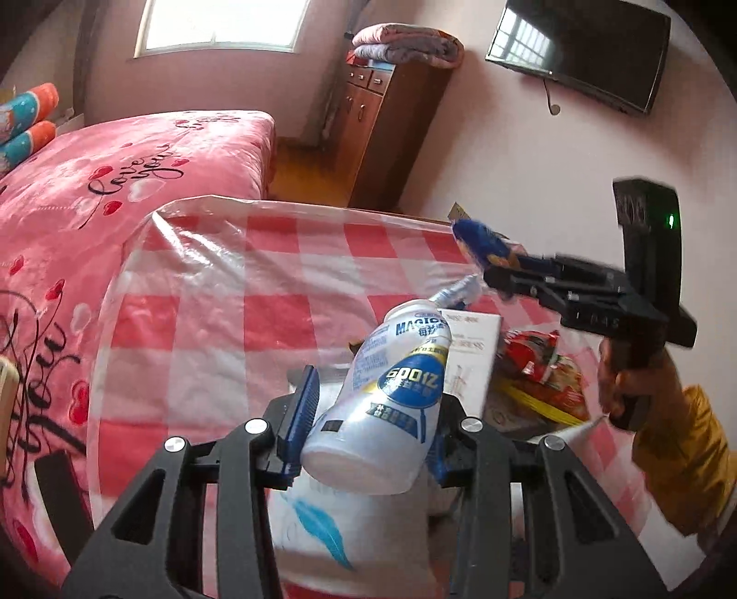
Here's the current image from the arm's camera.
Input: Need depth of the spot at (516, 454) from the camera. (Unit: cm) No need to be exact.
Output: 7 cm
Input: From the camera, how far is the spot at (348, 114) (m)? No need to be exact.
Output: 1.58 m
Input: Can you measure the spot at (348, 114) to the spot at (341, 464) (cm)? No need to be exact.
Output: 198 cm
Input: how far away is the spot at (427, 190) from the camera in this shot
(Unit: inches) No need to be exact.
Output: 54 in
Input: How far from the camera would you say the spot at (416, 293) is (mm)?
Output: 294 mm
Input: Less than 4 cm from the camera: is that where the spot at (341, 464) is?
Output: no
